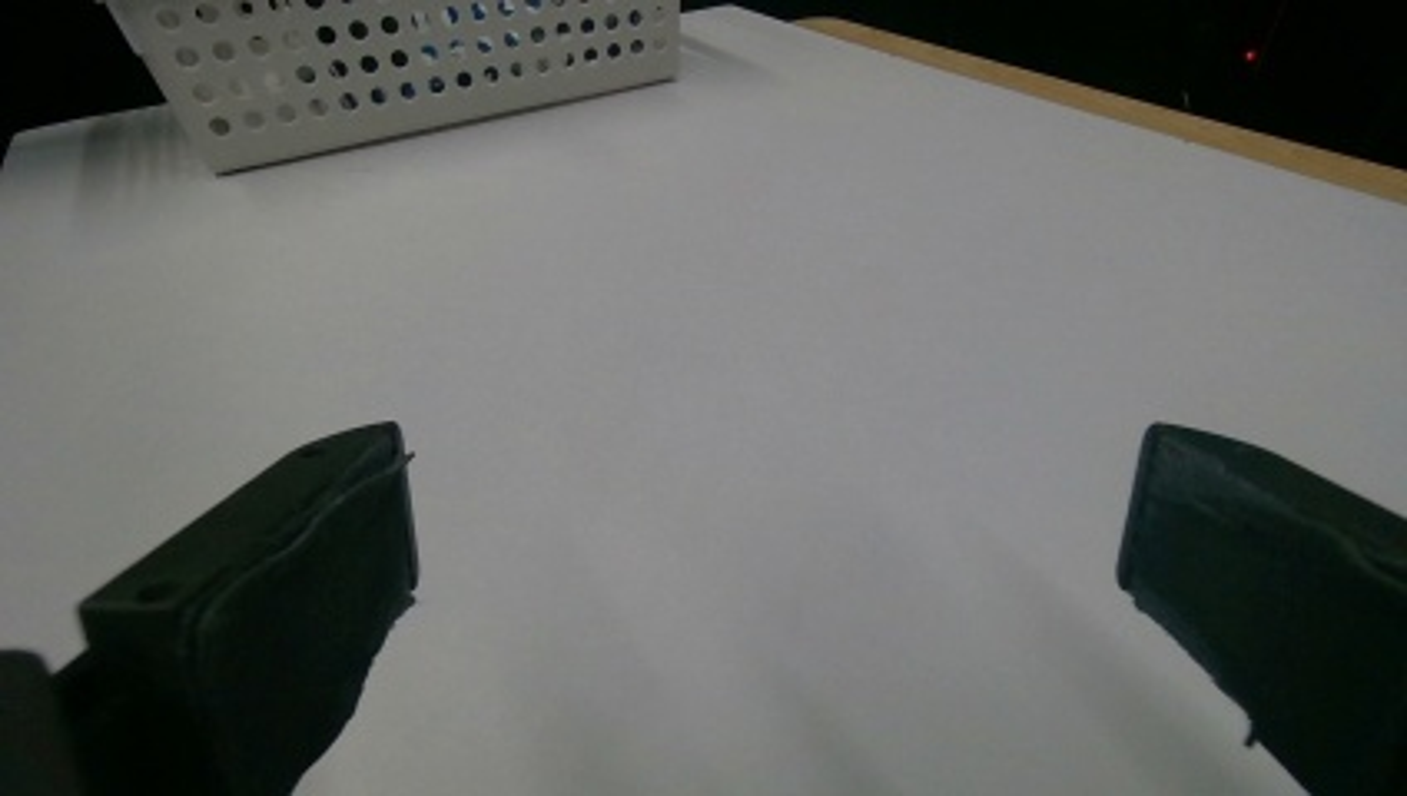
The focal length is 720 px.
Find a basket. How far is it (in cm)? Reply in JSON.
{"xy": [416, 64], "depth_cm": 36.8}
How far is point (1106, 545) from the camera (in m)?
0.159
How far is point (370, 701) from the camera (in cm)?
14.1
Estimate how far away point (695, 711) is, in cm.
13.5
